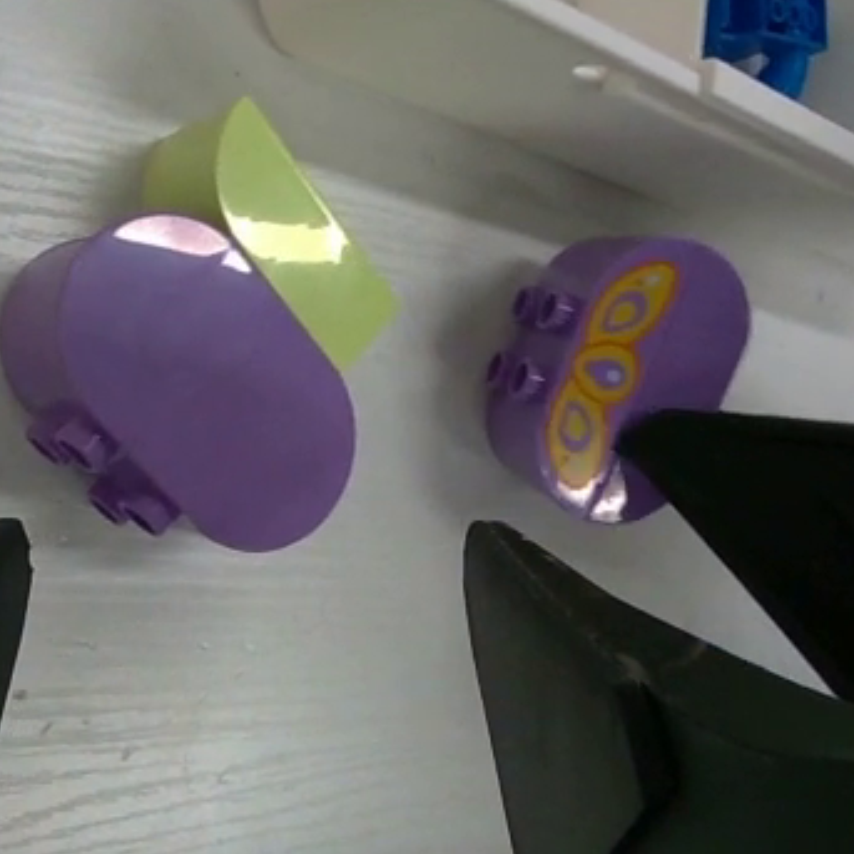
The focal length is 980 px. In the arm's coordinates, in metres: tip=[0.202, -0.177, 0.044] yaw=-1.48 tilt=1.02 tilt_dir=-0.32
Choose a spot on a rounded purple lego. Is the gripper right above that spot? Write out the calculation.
Rounded purple lego: at (168, 377)
Where the gripper would land: (218, 534)
Error right in the image ≈ -0.010 m
Error up in the image ≈ 0.025 m
Image right, in the arm's axes = (cos(yaw), sin(yaw)) = (cos(-1.48), sin(-1.48)) = (0.091, -0.996)
Image up, in the arm's axes = (-sin(yaw), cos(yaw)) = (0.996, 0.091)
Move = error right × image right + error up × image up = -0.010 × (0.091, -0.996) + 0.025 × (0.996, 0.091) = (0.024, 0.012) m
Goal = tip + move = (0.202, -0.177) + (0.024, 0.012) = (0.226, -0.165) m
Length of the move = √(0.024² + 0.012²) = 0.027 m
Lined up (within 0.02 m)? 0.027 ≥ 0.02, so no
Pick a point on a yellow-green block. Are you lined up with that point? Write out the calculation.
Yellow-green block: at (227, 173)
Where the gripper would land: (218, 534)
Error right in the image ≈ 0.001 m
Error up in the image ≈ 0.059 m
Image right, in the arm's axes = (cos(yaw), sin(yaw)) = (cos(-1.48), sin(-1.48)) = (0.091, -0.996)
Image up, in the arm's axes = (-sin(yaw), cos(yaw)) = (0.996, 0.091)
Move = error right × image right + error up × image up = 0.001 × (0.091, -0.996) + 0.059 × (0.996, 0.091) = (0.059, 0.004) m
Goal = tip + move = (0.202, -0.177) + (0.059, 0.004) = (0.261, -0.173) m
Length of the move = √(0.059² + 0.004²) = 0.059 m
Lined up (within 0.02 m)? 0.059 ≥ 0.02, so no
